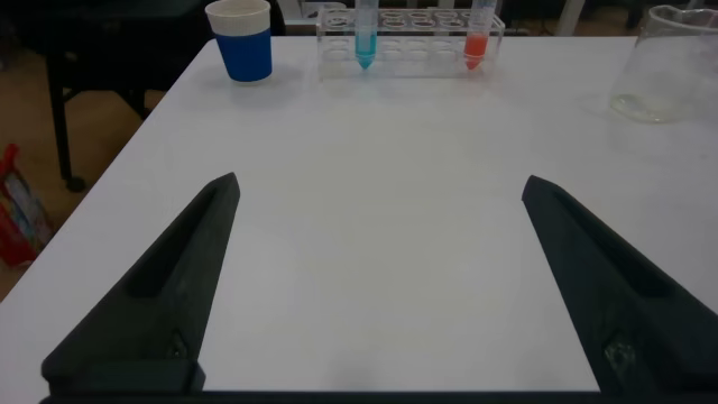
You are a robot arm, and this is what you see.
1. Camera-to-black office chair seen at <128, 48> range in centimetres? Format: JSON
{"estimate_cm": 94.5}
